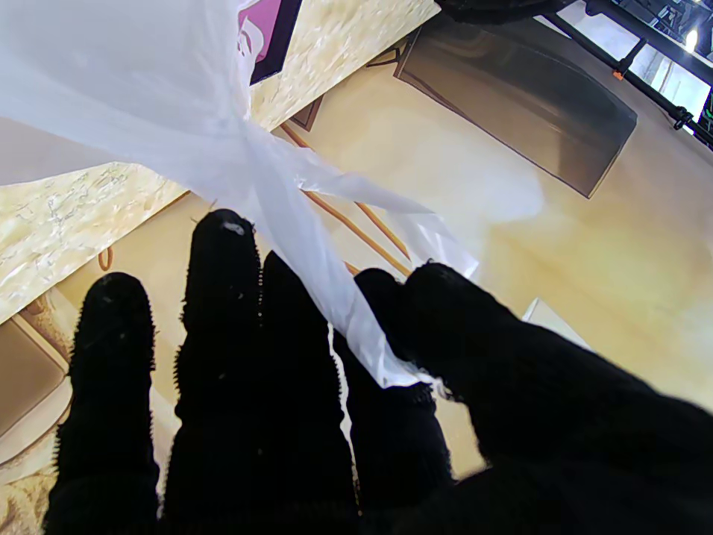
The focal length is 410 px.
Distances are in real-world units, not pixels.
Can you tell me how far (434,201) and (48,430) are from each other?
0.506 meters

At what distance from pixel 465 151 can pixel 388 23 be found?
23.5cm

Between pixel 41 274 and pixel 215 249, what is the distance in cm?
37.1

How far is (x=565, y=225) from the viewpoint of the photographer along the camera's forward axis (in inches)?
23.33

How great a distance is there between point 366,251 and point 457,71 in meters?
0.397

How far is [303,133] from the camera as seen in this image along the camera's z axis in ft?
2.000

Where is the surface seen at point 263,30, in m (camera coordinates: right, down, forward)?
(-0.067, -0.170, 0.286)

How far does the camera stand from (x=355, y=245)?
0.553 meters

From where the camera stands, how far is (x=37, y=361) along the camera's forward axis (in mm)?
353

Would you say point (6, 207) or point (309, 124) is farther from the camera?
point (309, 124)

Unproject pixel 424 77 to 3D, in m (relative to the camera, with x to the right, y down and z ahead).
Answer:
(0.114, -0.322, 0.696)

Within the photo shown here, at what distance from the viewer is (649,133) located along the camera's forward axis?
28.44 inches

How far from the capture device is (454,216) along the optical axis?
57.5 cm

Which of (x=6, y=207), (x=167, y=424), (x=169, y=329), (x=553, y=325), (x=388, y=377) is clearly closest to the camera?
(x=388, y=377)

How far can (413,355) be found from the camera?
90mm

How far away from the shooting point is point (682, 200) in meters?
0.664

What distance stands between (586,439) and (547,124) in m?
0.728

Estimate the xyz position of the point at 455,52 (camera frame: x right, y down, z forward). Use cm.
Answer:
(17.7, -38.7, 74.4)

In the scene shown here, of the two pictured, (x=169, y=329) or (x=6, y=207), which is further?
(x=169, y=329)

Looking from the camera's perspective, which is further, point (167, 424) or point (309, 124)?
point (309, 124)

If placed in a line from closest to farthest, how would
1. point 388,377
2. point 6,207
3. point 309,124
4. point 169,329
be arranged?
1. point 388,377
2. point 6,207
3. point 169,329
4. point 309,124

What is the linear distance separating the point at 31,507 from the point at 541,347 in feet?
1.355

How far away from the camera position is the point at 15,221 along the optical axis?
294 millimetres
